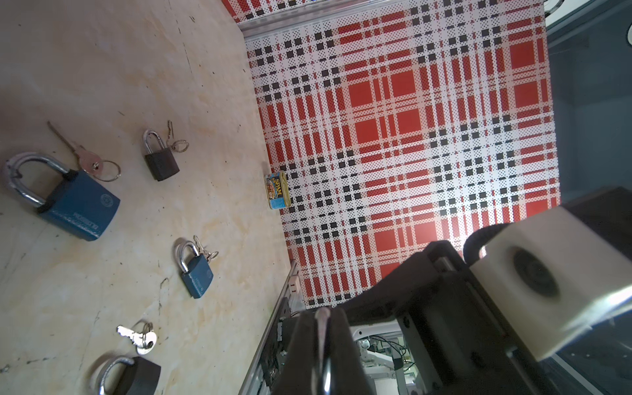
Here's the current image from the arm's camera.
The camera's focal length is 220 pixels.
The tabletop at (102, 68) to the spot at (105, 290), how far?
approx. 7.3 inches

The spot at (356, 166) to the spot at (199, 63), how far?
approx. 20.4 inches

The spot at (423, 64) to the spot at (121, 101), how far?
approx. 30.9 inches

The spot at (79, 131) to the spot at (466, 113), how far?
approx. 34.8 inches

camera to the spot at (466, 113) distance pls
approx. 28.4 inches

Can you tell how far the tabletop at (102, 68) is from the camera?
approx. 8.2 inches

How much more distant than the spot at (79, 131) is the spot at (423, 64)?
approx. 21.1 inches

